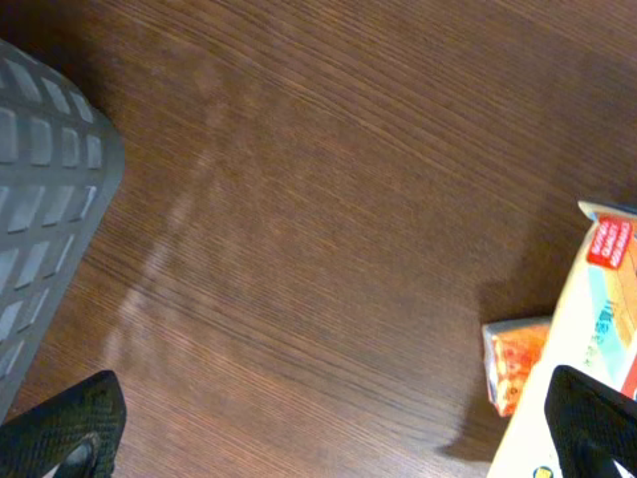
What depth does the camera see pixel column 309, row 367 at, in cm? 29.3
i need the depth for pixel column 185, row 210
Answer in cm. 29.3
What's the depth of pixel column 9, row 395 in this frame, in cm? 30.8
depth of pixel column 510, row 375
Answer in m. 0.260
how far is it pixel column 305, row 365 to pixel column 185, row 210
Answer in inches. 5.2
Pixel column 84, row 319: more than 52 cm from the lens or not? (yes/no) No
